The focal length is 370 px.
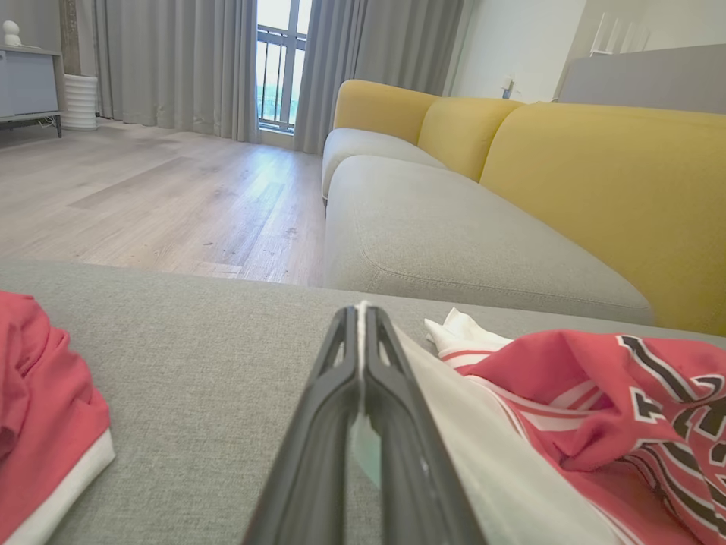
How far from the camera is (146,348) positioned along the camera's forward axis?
242 millimetres

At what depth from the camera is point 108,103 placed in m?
3.164

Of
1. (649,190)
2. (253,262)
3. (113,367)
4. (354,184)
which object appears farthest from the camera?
(253,262)

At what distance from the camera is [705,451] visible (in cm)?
19.4

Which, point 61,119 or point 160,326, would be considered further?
point 61,119

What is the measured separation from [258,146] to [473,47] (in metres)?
1.906

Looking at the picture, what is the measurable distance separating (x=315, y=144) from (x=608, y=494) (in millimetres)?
3595

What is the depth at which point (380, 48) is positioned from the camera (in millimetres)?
3214

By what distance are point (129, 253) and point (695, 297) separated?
140.2 cm

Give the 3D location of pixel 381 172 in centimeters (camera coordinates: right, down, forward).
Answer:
(5.5, -29.7, 112.0)

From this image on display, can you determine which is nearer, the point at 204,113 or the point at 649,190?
the point at 649,190

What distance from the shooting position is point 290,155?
10.300 feet

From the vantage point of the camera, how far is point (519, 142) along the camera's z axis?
132.7cm

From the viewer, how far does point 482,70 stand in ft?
8.359

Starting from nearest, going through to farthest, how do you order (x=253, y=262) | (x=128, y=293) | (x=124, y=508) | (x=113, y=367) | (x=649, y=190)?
(x=124, y=508)
(x=113, y=367)
(x=128, y=293)
(x=649, y=190)
(x=253, y=262)

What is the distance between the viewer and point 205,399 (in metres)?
0.210

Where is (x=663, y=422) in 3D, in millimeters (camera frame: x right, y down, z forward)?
(156, 78, 184)

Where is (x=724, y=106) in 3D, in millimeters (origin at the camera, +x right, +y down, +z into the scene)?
(926, -426, 924)

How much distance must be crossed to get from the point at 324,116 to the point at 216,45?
3.405 ft

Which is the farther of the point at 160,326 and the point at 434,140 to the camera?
the point at 434,140

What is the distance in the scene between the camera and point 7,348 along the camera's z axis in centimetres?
17.0

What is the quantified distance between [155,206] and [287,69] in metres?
2.418

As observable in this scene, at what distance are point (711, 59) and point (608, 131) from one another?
1.326 ft
